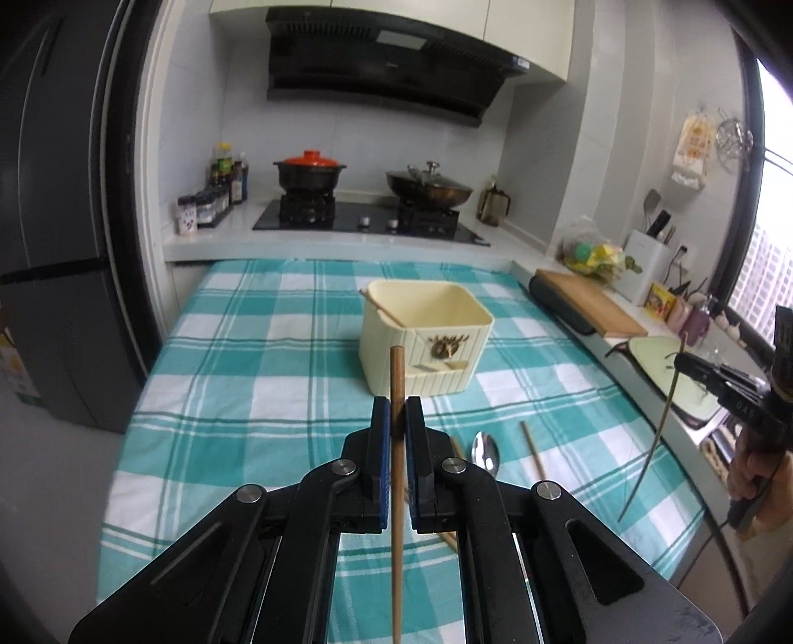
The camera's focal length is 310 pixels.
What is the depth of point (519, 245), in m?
1.089
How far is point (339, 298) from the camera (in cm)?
64.7
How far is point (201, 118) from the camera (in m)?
0.690
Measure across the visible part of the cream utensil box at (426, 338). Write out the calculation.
Physical size ≈ 17.9 cm
Edge pixels: (424, 396), (428, 281)
Apparent size = √((428 − 424)² + (396 − 281)²) = 115 px
